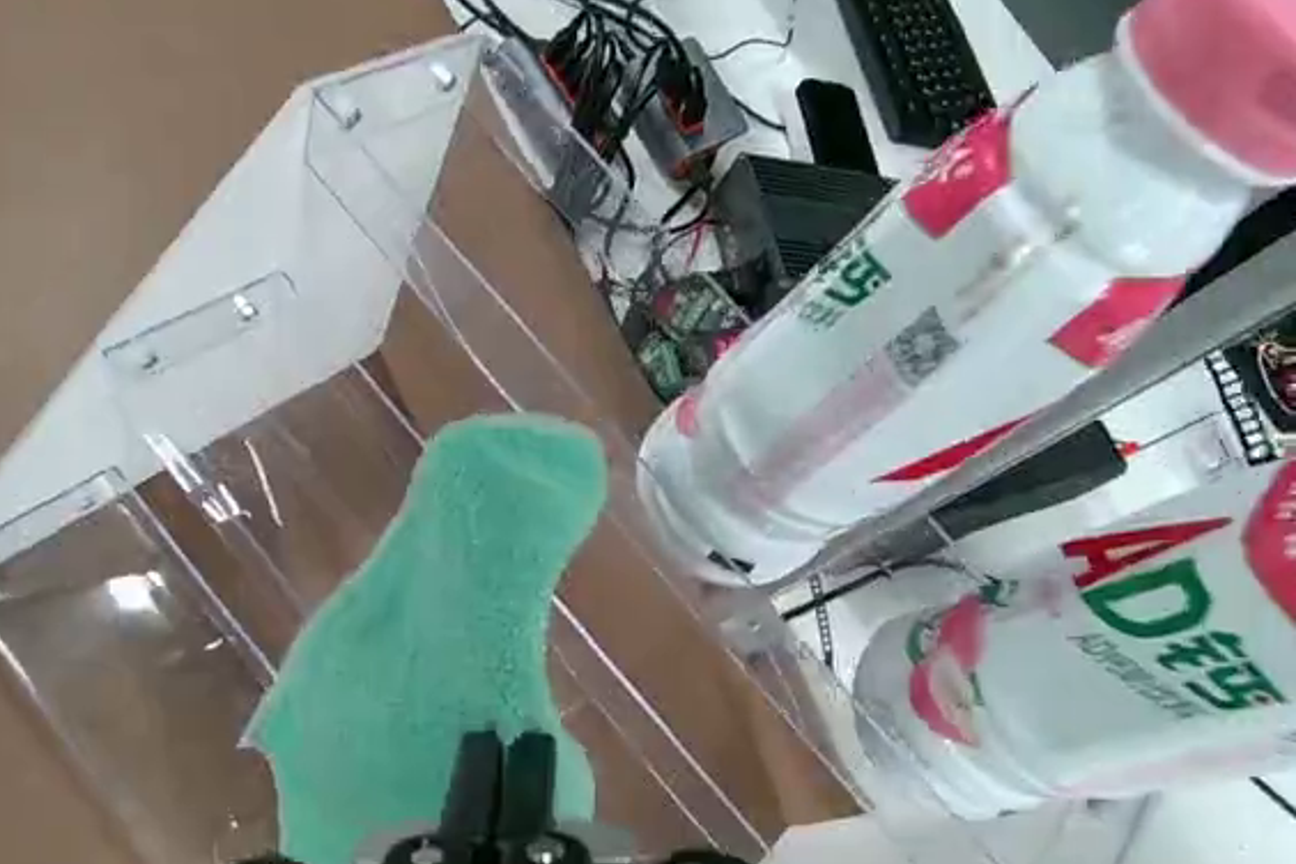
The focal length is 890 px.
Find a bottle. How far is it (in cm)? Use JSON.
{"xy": [1012, 267], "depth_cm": 16.6}
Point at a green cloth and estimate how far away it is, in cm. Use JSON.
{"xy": [426, 651], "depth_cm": 16.5}
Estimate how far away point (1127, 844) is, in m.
0.262
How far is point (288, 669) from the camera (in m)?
0.170
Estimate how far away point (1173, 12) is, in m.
0.141
